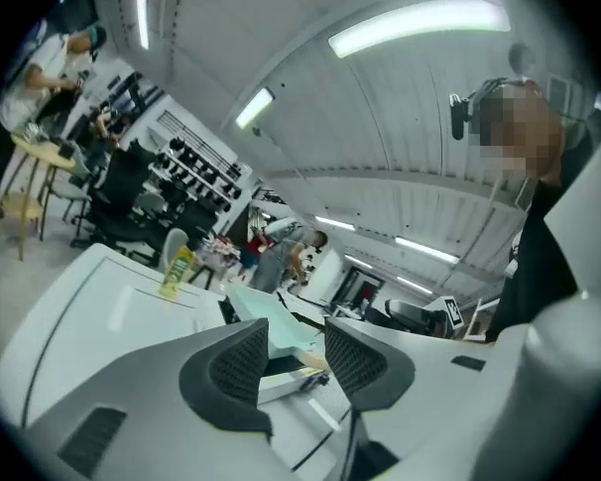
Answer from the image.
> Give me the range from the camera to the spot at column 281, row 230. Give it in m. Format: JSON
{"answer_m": 1.728}
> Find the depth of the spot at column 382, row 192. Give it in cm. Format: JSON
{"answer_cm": 245.6}
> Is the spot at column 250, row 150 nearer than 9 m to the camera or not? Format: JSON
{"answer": true}
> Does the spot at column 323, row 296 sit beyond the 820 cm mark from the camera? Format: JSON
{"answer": false}
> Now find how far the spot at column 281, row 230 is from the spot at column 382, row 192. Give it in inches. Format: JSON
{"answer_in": 78.2}
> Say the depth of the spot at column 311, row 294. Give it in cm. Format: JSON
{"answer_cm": 483.5}
